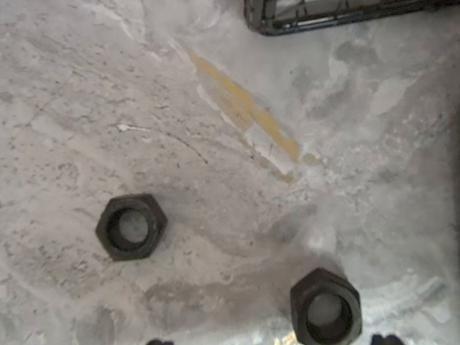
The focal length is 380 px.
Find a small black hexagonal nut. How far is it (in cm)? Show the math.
Position in the image: (325, 300)
Edge pixels: (292, 315), (360, 308)
Size in pixels = √((360 - 292)² + (315 - 308)²) = 68 px
Real size ≈ 2.1 cm
Distance = focal length × real size / size in pixels = 380 × 2.1 / 68 = 11.7 cm
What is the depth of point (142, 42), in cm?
12.4
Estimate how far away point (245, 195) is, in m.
0.125
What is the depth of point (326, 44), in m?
0.128
